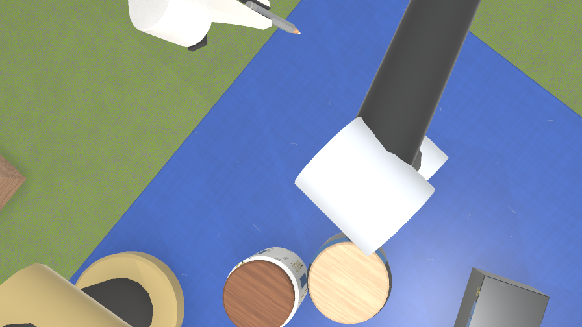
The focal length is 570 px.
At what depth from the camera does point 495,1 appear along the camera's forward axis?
60.38 inches

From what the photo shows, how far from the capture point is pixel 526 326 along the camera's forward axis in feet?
1.96

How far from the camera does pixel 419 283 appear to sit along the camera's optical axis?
0.68m

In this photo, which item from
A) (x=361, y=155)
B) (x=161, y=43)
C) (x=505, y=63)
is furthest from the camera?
(x=161, y=43)

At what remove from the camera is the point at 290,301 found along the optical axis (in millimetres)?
575

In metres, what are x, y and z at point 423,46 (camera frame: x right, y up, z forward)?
(0.089, 0.079, 0.389)

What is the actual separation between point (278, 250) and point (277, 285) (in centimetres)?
9.7

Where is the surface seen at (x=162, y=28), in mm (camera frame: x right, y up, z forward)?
(-95, 100, 425)

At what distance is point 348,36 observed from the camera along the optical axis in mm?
711

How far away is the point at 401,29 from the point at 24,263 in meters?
1.57

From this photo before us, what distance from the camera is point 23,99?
1.70 m

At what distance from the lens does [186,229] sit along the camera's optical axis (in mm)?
726

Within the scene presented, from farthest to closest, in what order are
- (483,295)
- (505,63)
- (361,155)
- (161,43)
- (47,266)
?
(161,43), (505,63), (483,295), (47,266), (361,155)

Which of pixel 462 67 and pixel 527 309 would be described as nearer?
pixel 527 309

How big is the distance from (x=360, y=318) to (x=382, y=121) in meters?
0.26

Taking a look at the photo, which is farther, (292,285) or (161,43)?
(161,43)

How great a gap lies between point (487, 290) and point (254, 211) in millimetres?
285

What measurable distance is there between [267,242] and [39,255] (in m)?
1.20

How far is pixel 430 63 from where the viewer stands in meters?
0.39

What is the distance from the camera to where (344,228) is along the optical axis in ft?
1.21

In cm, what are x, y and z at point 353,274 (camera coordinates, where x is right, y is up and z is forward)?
(6.1, -10.9, 56.3)

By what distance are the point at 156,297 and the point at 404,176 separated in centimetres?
43.4
